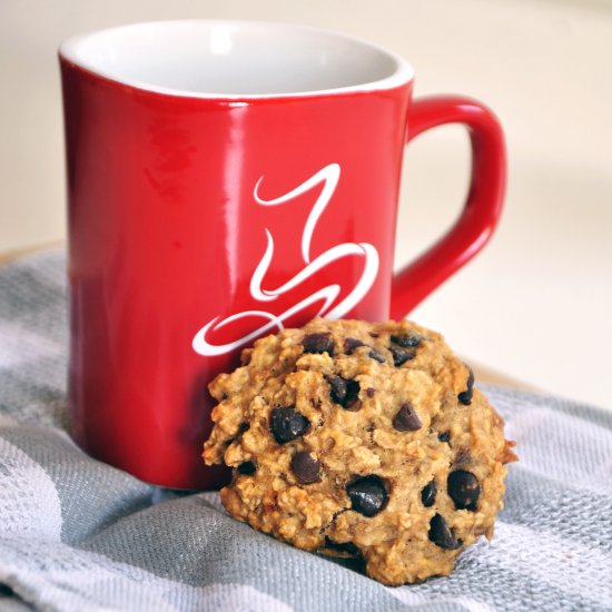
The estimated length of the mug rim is eight centimetres.
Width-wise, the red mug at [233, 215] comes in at nine centimetres.
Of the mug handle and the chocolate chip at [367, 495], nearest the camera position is the chocolate chip.
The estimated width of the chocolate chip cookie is seven centimetres.
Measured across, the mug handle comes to three centimetres.
